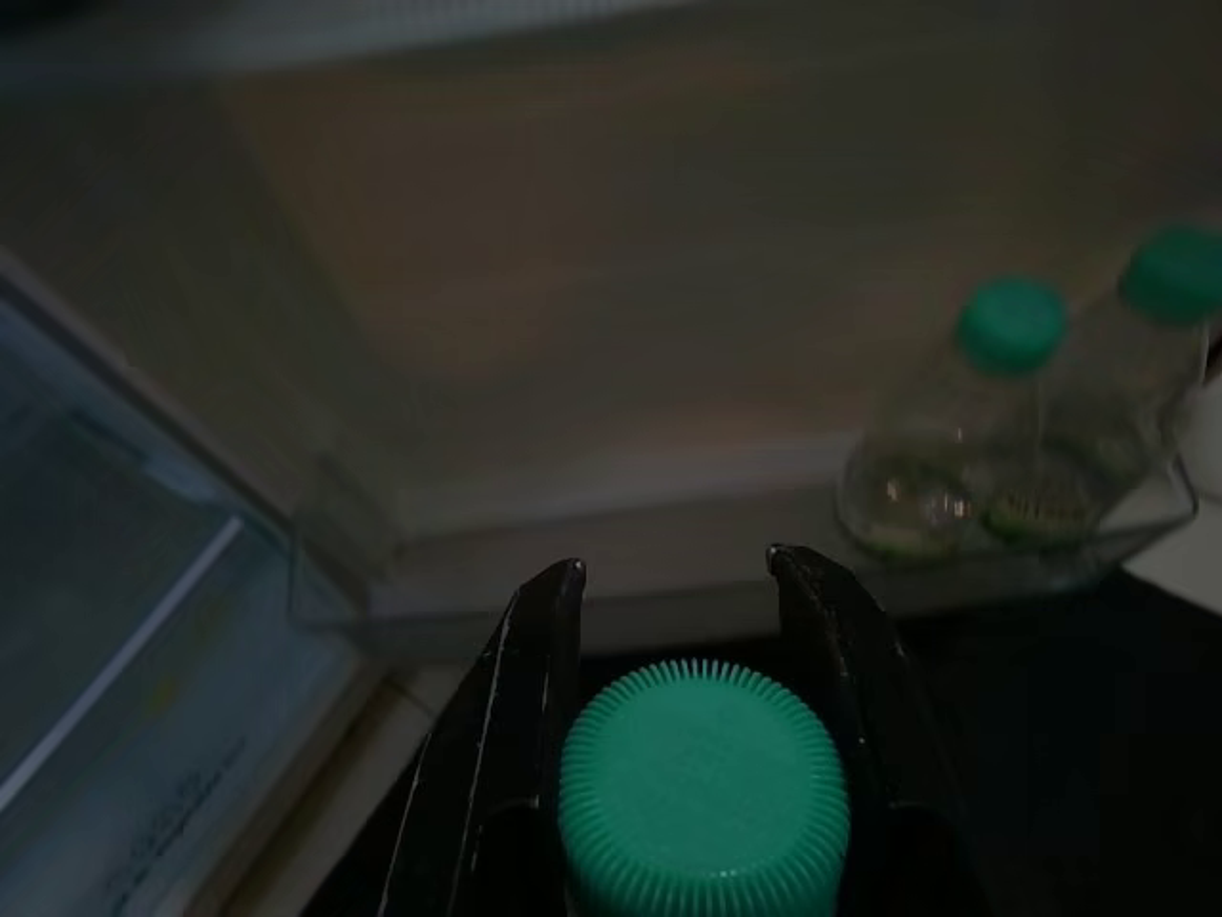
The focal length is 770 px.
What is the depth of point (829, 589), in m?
0.091
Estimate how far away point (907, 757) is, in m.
0.071
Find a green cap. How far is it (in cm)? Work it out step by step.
Pixel: (701, 784)
Opposite edges: (560, 787), (848, 787)
Apparent size = 848 − 560 = 288 px
Physical size ≈ 2.7 cm
Distance from the camera = focal length × physical size / apparent size = 770 × 2.7 / 288 = 7.2 cm
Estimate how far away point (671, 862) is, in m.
0.067
